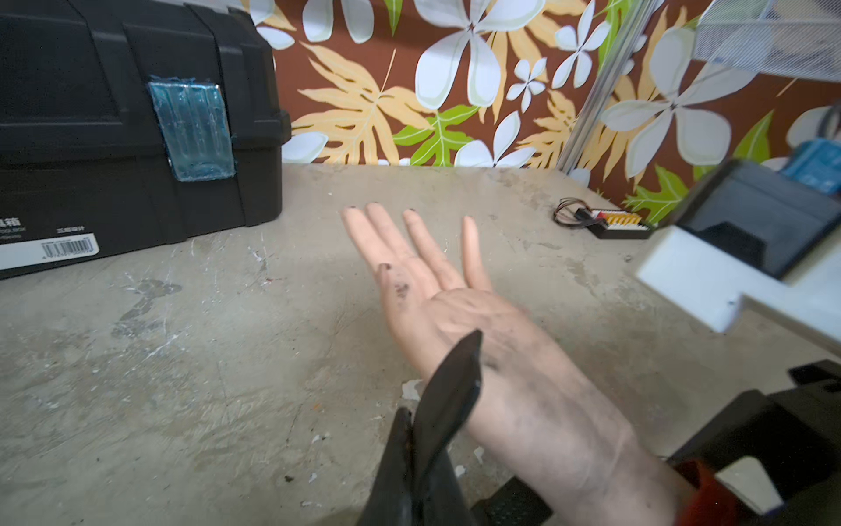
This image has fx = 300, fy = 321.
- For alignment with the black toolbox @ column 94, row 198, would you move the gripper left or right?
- That's left.
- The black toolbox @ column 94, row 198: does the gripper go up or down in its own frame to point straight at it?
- Go up.
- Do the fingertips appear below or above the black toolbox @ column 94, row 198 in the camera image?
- In the camera image, the fingertips are below the black toolbox @ column 94, row 198.
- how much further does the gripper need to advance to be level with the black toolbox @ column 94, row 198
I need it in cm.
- About 16.3 centimeters along the axis.
